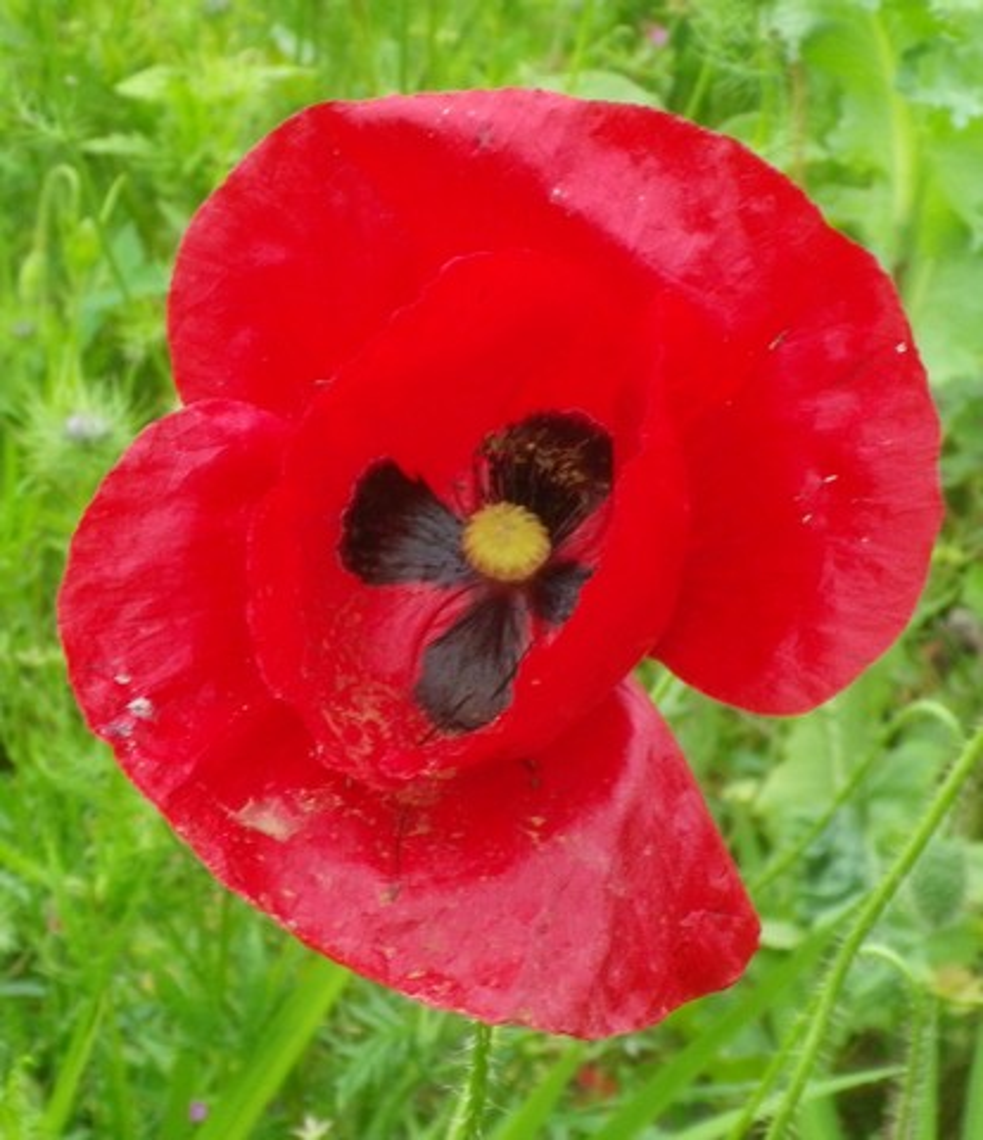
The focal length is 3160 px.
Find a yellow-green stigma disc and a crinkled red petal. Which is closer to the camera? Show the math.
Yellow-green stigma disc: pixel (506, 542), depth ≈ 29.5 cm
Crinkled red petal: pixel (720, 340), depth ≈ 26.4 cm
Compare the depths: 26.4 < 29.5
Answer: crinkled red petal
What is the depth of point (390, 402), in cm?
27.9
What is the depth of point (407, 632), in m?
0.296
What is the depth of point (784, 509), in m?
0.271
